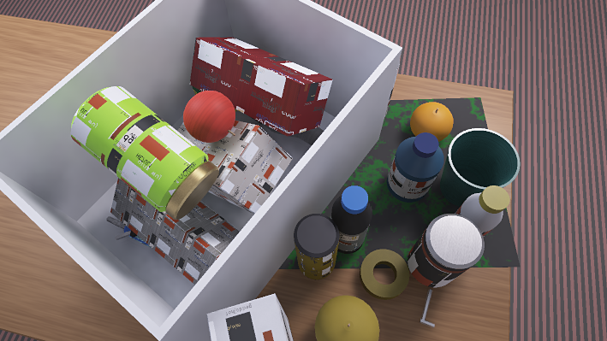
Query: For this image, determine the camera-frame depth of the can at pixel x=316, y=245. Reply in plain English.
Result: It's 50.0 centimeters away.
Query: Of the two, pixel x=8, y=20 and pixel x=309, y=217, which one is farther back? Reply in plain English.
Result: Pixel x=8, y=20 is farther.
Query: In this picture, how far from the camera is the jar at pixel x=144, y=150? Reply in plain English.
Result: The camera is 44.1 centimeters from the jar at pixel x=144, y=150.
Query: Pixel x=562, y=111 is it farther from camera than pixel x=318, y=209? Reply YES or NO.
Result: YES
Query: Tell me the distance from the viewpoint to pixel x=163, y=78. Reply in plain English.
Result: 63.9 centimeters.
